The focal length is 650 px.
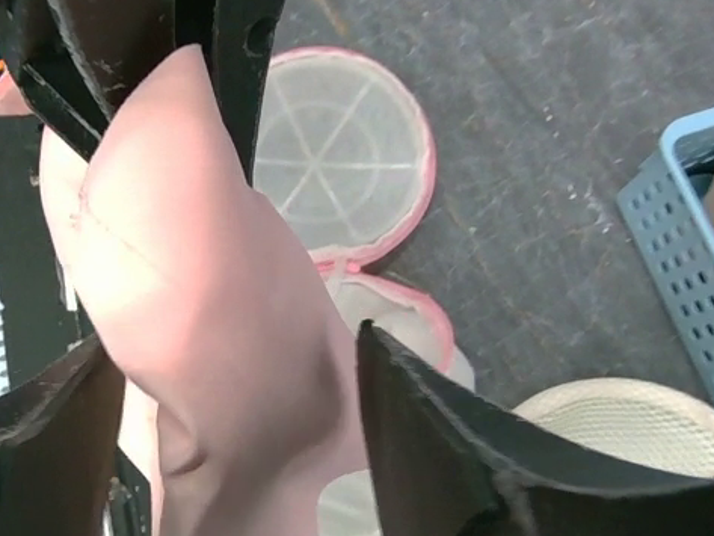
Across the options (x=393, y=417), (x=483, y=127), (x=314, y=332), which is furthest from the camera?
(x=483, y=127)

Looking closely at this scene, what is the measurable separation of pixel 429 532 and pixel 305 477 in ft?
0.218

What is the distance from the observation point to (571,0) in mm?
525

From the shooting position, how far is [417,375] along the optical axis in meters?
0.113

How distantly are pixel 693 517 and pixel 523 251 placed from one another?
17.23 inches

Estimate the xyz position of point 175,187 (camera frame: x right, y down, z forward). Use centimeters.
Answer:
(-3.1, -1.4, 11.0)

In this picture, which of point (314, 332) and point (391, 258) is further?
point (391, 258)

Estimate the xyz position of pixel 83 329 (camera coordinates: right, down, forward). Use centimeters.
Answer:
(-18.6, 4.3, 42.3)

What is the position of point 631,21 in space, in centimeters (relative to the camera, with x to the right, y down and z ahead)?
(20.1, -18.4, 52.4)

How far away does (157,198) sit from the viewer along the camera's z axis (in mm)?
109

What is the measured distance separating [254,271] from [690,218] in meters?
0.352

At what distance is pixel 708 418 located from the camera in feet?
1.278

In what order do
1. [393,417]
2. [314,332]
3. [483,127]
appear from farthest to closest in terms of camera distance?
[483,127] → [314,332] → [393,417]

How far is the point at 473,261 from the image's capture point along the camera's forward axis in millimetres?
465

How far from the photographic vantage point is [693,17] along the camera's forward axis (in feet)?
1.736

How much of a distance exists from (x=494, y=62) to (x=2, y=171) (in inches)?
14.70

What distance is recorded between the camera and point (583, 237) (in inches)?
18.75

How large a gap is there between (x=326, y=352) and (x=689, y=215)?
33.0cm

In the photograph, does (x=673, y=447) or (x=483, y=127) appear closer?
(x=673, y=447)

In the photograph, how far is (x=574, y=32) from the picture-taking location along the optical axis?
1.698 ft

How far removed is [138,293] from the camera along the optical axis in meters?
0.110

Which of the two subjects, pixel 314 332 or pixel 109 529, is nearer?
pixel 314 332
